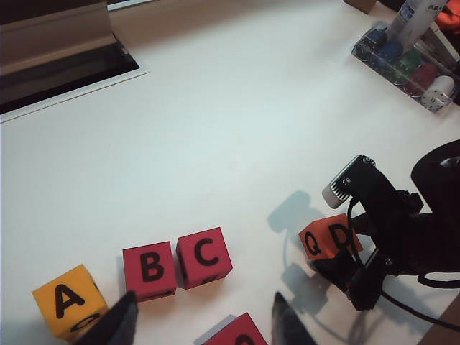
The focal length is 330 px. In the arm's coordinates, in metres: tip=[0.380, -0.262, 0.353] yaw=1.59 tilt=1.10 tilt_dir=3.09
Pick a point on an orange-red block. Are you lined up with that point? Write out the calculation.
Orange-red block: at (327, 241)
Spot straight below the gripper: below the picture
Error right in the picture ≈ 0.161 m
Error up in the picture ≈ 0.136 m
Picture right, in the arm's axes = (cos(yaw), sin(yaw)) = (cos(1.59), sin(1.59)) = (-0.019, 1.000)
Picture up, in the arm's axes = (-sin(yaw), cos(yaw)) = (-1.000, -0.019)
Move = error right × picture right + error up × picture up = 0.161 × (-0.019, 1.000) + 0.136 × (-1.000, -0.019) = (-0.139, 0.158) m
Target = tip + move = (0.380, -0.262) + (-0.139, 0.158) = (0.241, -0.104) m
Distance to move = √((-0.139)² + 0.158²) = 0.210 m
Lined up (within 0.02 m)? 0.210 ≥ 0.02, so no
